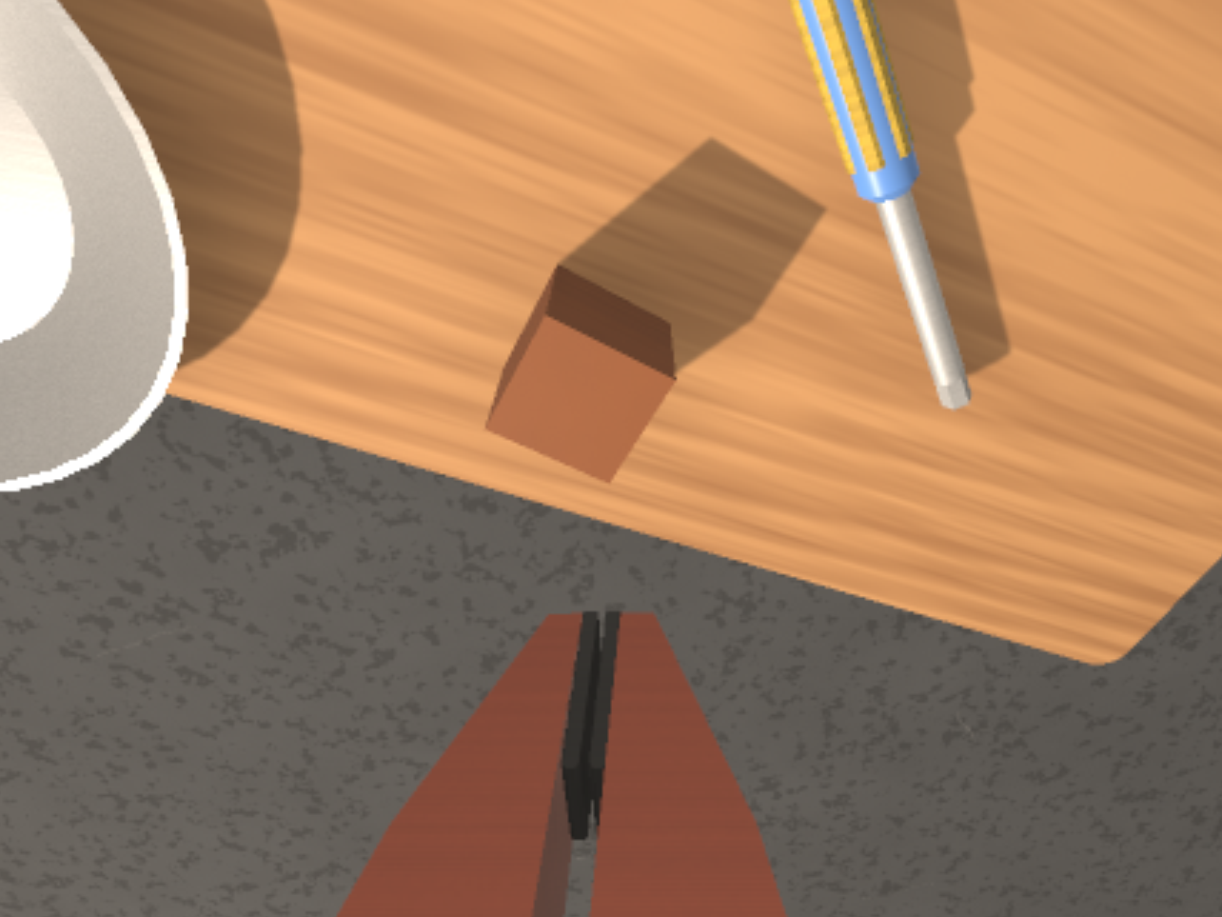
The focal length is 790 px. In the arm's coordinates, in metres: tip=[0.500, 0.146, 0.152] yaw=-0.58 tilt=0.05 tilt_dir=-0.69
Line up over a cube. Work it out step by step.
Cube: at (583, 375)
Where the gripper would land: (618, 267)
Gap right in the picture ≈ -0.009 m
Gap up in the picture ≈ -0.015 m
Picture right, in the arm's axes = (cos(yaw), sin(yaw)) = (cos(-0.58), sin(-0.58)) = (0.836, -0.548)
Picture up, in the arm's axes = (-sin(yaw), cos(yaw)) = (0.548, 0.836)
Move = gap right * picture right + gap up * picture up = -0.009 * (0.836, -0.548) + (-0.015) * (0.548, 0.836) = (-0.016, -0.008) m
Target = tip + move = (0.500, 0.146) + (-0.016, -0.008) = (0.484, 0.138) m
Length of the move = sqrt((-0.016)^2 + (-0.008)^2) = 0.018 m
Already lined up (within 0.02 m)? 0.018 < 0.02, so yes
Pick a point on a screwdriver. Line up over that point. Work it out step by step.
Screwdriver: at (869, 118)
Where the gripper would land: (618, 267)
Gap right in the picture ≈ 0.063 m
Gap up in the picture ≈ 0.041 m
Picture right, in the arm's axes = (cos(yaw), sin(yaw)) = (cos(-0.58), sin(-0.58)) = (0.836, -0.548)
Picture up, in the arm's axes = (-sin(yaw), cos(yaw)) = (0.548, 0.836)
Move = gap right * picture right + gap up * picture up = 0.063 * (0.836, -0.548) + 0.041 * (0.548, 0.836) = (0.075, 0.000) m
Target = tip + move = (0.500, 0.146) + (0.075, 0.000) = (0.575, 0.146) m
Length of the move = sqrt(0.075^2 + 0.000^2) = 0.075 m
Already lined up (within 0.02 m)? 0.075 >= 0.02, so no
